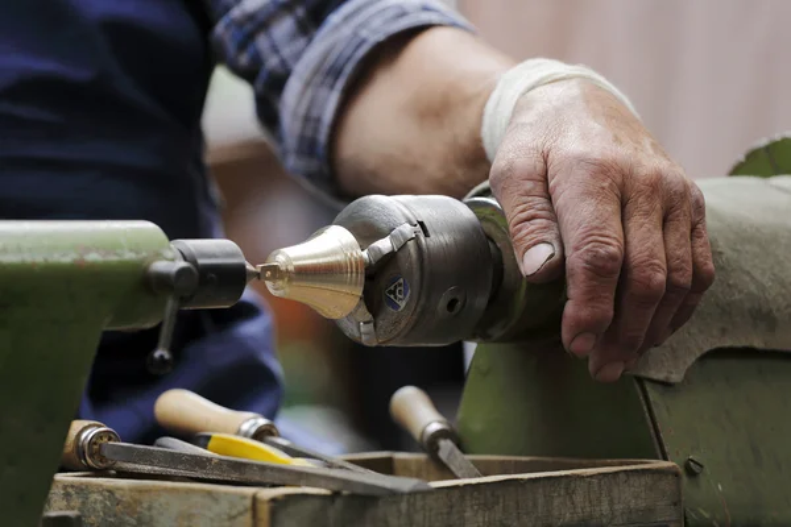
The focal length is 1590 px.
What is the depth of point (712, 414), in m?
1.175
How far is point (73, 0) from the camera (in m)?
1.500
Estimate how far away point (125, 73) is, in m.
1.541
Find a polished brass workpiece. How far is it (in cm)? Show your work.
Position in the image: (319, 272)
Opposite edges: (261, 273), (364, 272)
Apparent span = √((364 − 261)² + (273 − 272)²) = 103 px
Real span ≈ 6.8 cm
Depth = focal length × real span / apparent span = 1590 × 6.8 / 103 = 105.0 cm
